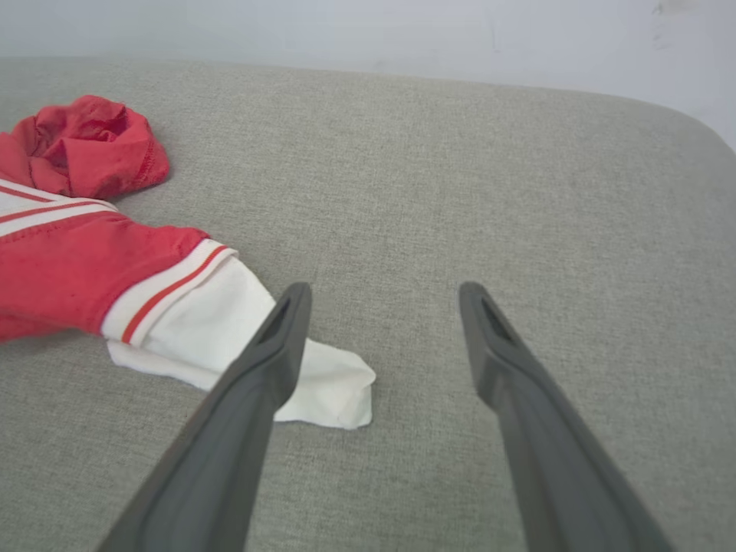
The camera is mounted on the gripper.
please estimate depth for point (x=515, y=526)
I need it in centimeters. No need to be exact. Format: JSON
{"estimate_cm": 16}

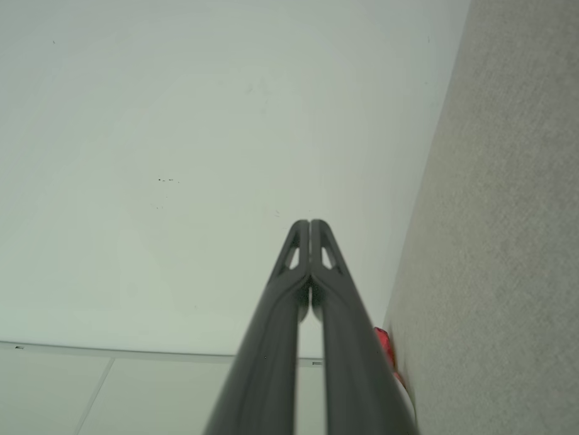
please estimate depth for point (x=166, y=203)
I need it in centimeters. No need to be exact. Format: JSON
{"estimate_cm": 63}

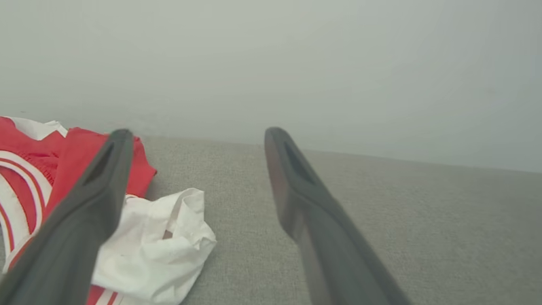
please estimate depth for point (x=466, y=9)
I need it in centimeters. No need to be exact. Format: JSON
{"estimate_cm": 61}

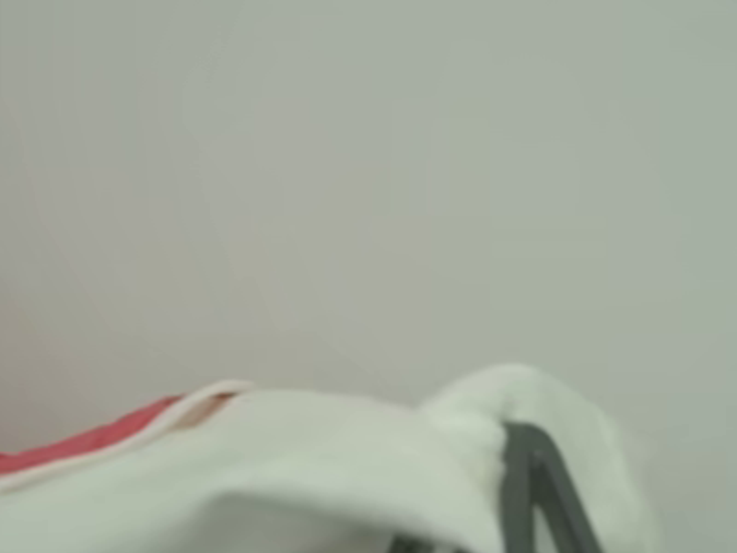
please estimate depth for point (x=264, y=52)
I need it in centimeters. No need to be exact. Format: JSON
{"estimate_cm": 28}

